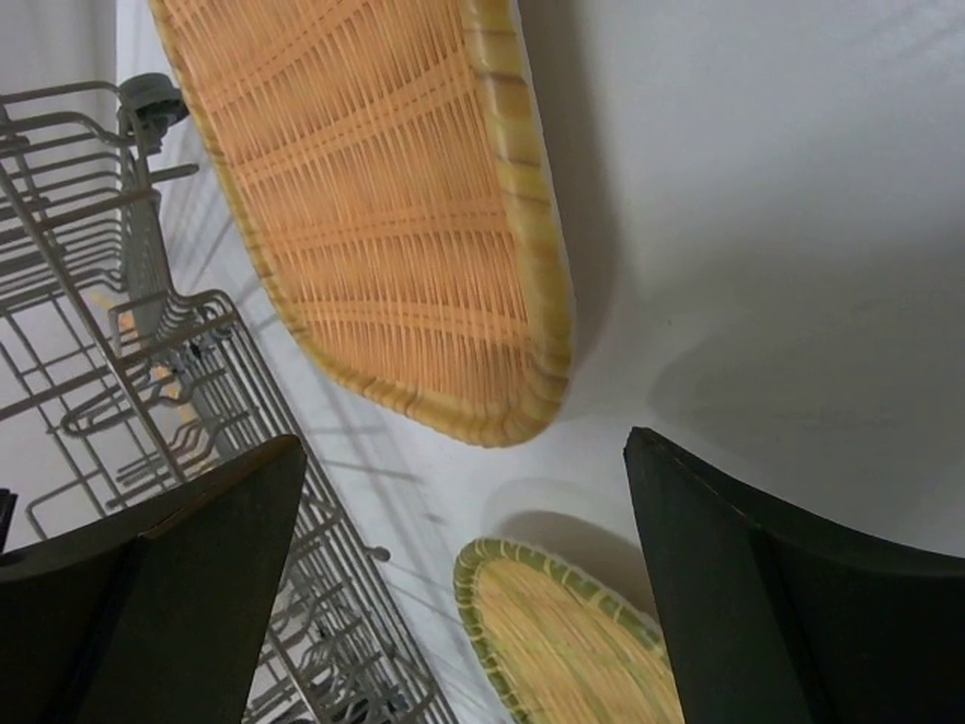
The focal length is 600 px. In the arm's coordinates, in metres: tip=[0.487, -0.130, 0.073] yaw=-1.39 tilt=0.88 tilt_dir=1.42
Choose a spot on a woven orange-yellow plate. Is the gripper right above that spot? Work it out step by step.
Woven orange-yellow plate: at (370, 127)
Spot straight below the gripper: (527, 405)
Error right in the image ≈ -0.085 m
Error up in the image ≈ 0.055 m
Image right, in the arm's axes = (cos(yaw), sin(yaw)) = (cos(-1.39), sin(-1.39)) = (0.180, -0.984)
Image up, in the arm's axes = (-sin(yaw), cos(yaw)) = (0.984, 0.180)
Move = error right * image right + error up * image up = -0.085 * (0.180, -0.984) + 0.055 * (0.984, 0.180) = (0.039, 0.094) m
New position = tip + move = (0.487, -0.130) + (0.039, 0.094) = (0.526, -0.036) m
Length of the move = sqrt(0.039^2 + 0.094^2) = 0.102 m
Lined up (within 0.02 m)? 0.102 >= 0.02, so no
